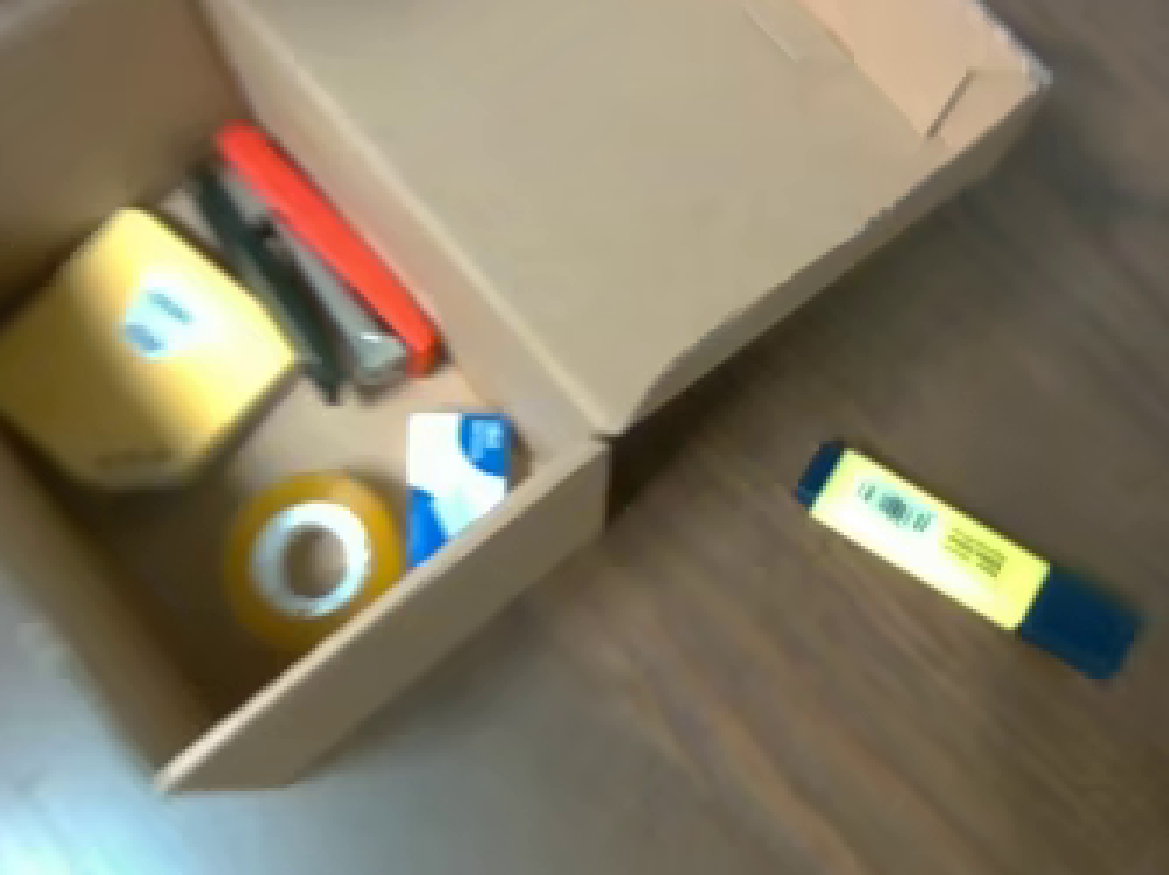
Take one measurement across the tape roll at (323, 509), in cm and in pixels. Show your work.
Real size: about 5.5 cm
Edge pixels: (232, 608), (379, 501)
Size in the image = sqrt((379 - 232)^2 + (608 - 501)^2) = 182 px
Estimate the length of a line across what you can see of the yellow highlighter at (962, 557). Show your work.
Real size: about 11.5 cm
Edge pixels: (807, 469), (1126, 651)
Size in the image = sqrt((1126 - 807)^2 + (651 - 469)^2) = 367 px
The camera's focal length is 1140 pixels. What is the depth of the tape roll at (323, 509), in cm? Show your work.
Depth = focal length * real size / size in the image = 1140 * 5.5 / 182 = 34.5 cm
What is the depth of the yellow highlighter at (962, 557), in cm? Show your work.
Depth = focal length * real size / size in the image = 1140 * 11.5 / 367 = 35.7 cm
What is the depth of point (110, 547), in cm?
36.7
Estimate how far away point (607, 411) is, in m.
0.278
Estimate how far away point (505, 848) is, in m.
0.356
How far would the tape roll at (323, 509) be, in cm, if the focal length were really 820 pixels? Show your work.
Depth = focal length * real size / size in the image = 820 * 5.5 / 182 = 24.8 cm
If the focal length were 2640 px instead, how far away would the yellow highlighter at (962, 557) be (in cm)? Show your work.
Depth = focal length * real size / size in the image = 2640 * 11.5 / 367 = 82.7 cm
